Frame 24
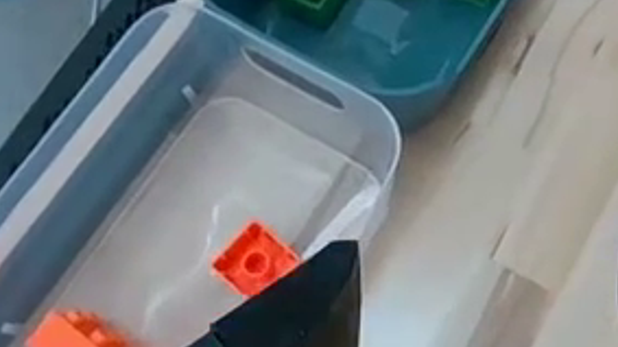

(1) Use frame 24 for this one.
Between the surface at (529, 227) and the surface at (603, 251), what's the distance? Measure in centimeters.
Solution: 4.0
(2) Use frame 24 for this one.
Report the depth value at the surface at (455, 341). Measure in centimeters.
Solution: 35.0
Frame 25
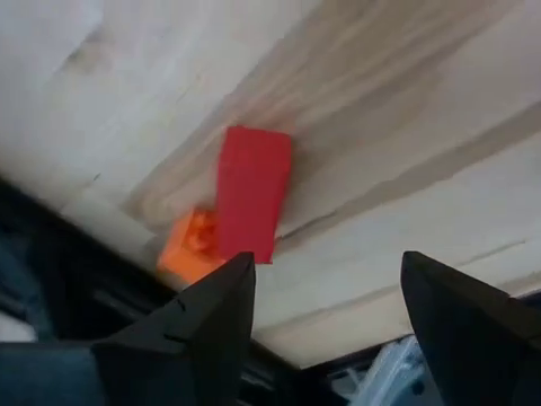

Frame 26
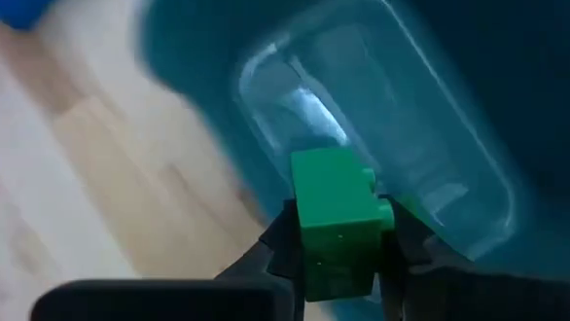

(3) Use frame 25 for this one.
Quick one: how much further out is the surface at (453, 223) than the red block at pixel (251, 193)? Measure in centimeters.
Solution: 4.6
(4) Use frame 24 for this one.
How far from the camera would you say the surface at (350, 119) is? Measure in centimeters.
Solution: 35.5
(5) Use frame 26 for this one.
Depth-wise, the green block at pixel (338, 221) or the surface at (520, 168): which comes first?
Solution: green block at pixel (338, 221)
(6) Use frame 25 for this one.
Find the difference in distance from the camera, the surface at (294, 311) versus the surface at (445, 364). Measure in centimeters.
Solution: 21.0
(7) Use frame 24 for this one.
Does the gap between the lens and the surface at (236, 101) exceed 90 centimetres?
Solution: no
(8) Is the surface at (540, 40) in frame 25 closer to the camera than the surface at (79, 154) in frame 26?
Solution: yes
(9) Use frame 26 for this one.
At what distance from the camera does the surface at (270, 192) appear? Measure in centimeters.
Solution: 16.1
